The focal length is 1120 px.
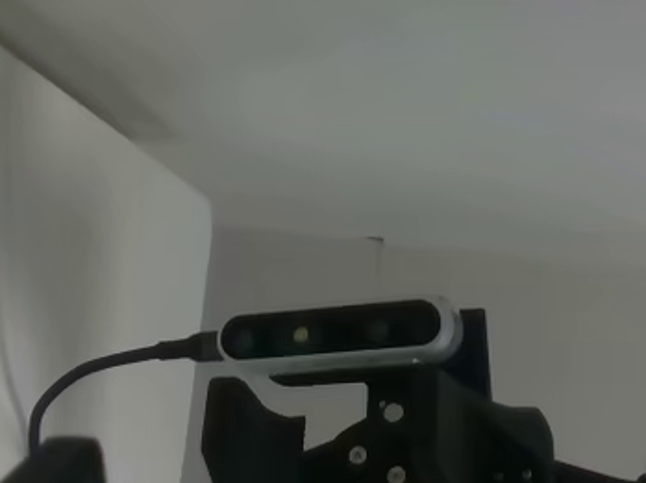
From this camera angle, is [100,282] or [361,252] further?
[361,252]

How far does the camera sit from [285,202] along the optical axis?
74.5 centimetres

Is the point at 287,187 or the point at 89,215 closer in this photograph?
the point at 89,215

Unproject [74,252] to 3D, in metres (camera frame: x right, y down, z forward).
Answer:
(-0.118, 0.005, 0.537)

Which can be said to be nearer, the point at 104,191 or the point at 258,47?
the point at 258,47

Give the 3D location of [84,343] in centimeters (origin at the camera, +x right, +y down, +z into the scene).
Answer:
(-11.8, 5.0, 56.2)

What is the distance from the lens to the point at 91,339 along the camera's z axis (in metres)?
0.570

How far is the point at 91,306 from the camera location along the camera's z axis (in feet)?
1.857

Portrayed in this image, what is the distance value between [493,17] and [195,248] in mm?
350

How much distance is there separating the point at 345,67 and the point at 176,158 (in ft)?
0.601

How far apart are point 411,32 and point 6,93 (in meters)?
0.169

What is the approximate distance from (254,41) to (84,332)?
17.1cm

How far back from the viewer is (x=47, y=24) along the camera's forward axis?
0.499 m

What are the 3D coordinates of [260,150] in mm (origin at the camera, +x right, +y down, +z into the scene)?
(-36, -52, 646)

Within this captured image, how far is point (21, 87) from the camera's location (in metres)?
0.466

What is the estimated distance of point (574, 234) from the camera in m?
0.759

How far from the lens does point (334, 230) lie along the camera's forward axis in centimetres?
82.7

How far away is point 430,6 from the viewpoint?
0.451 meters

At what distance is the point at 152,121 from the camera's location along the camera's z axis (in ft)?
2.007

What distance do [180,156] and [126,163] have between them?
7.0 centimetres

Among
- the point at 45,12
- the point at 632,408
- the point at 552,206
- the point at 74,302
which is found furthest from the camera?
the point at 632,408

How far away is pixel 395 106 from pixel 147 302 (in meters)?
0.197

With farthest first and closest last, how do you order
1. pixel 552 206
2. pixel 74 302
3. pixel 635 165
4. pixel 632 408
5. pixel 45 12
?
pixel 632 408 → pixel 552 206 → pixel 635 165 → pixel 74 302 → pixel 45 12
